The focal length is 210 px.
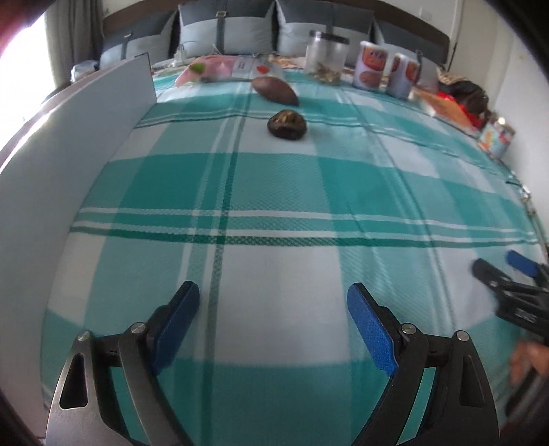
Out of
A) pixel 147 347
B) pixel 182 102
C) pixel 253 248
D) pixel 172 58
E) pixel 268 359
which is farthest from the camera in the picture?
pixel 172 58

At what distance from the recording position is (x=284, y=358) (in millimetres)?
100

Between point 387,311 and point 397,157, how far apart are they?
207 mm

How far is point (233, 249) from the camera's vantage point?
13.8 centimetres

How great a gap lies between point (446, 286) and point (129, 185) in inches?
11.58

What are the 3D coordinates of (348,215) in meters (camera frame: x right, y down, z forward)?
(0.060, -0.009, 0.158)

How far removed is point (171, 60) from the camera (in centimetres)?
79.5

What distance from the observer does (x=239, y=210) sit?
0.514 ft

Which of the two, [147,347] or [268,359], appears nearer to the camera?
[147,347]

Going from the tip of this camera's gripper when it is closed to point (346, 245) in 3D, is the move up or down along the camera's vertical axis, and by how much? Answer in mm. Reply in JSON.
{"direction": "up", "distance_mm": 22}

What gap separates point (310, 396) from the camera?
87 mm

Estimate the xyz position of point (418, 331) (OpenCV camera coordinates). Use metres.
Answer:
(0.061, 0.043, 0.064)

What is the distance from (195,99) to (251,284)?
309 millimetres

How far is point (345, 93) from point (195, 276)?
404 millimetres

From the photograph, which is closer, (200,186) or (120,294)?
(120,294)

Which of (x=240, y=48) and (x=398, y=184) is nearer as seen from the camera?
(x=398, y=184)

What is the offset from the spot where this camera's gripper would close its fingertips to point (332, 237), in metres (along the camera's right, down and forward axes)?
(0.043, -0.027, 0.015)

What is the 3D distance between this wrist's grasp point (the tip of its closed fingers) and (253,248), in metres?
0.025

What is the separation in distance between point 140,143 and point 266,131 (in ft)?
0.507

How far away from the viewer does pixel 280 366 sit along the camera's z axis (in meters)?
0.097

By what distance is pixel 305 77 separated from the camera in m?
0.375

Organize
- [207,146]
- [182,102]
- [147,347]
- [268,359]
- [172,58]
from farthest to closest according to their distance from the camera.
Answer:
[172,58] > [182,102] > [207,146] > [268,359] > [147,347]

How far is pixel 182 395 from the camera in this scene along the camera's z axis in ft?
0.269

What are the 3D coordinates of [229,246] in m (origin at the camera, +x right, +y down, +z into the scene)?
(-0.029, 0.013, 0.139)

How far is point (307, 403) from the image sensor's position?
3.31 inches

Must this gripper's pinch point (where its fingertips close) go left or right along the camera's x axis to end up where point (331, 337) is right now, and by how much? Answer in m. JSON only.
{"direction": "right", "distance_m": 0.034}
